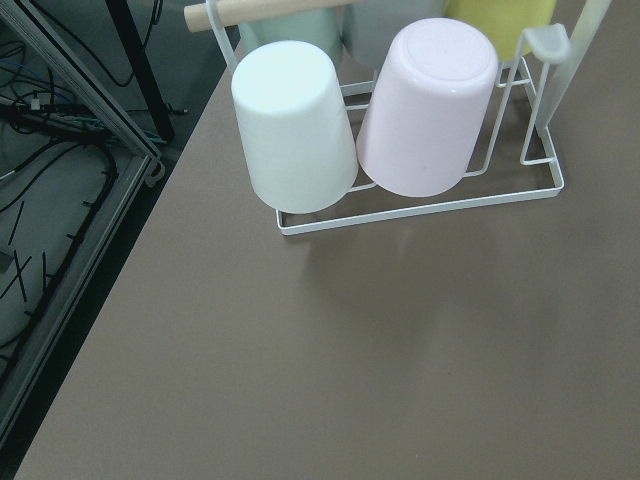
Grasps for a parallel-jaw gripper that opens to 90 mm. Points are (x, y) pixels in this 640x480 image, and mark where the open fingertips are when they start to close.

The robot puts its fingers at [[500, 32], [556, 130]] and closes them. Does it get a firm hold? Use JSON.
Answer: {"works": true}

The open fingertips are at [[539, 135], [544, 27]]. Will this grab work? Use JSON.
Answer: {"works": true}

